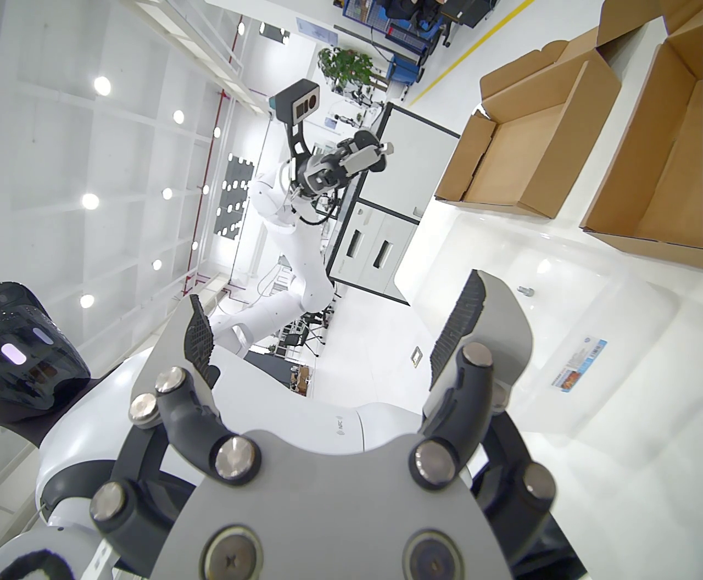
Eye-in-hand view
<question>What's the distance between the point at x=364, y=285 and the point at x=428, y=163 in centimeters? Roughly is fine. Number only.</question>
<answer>57</answer>
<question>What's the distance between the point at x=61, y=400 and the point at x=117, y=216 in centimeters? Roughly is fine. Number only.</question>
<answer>453</answer>
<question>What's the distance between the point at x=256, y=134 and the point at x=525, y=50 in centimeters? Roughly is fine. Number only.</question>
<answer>495</answer>
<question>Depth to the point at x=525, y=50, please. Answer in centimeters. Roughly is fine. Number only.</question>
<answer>168</answer>
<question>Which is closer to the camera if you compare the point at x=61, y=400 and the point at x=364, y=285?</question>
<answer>point at x=61, y=400</answer>
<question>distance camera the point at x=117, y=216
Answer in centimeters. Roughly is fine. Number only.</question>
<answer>376</answer>
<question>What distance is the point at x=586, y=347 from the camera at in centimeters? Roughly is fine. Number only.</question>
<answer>23</answer>
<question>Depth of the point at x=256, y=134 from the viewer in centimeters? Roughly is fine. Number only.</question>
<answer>533</answer>
